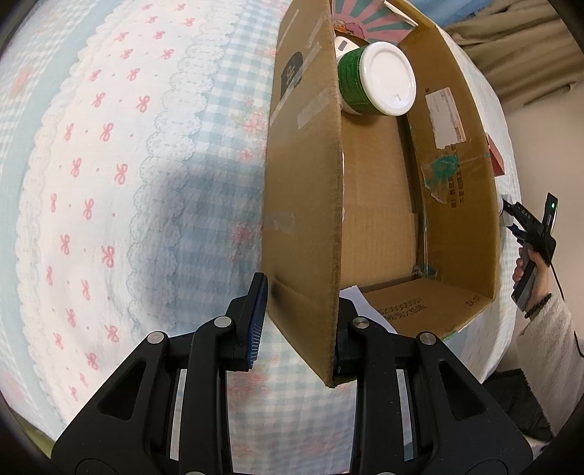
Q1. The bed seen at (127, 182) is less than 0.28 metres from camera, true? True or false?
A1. true

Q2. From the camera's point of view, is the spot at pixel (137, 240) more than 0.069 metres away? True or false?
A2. true

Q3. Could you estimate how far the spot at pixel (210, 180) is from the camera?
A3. Approximately 0.146 metres.

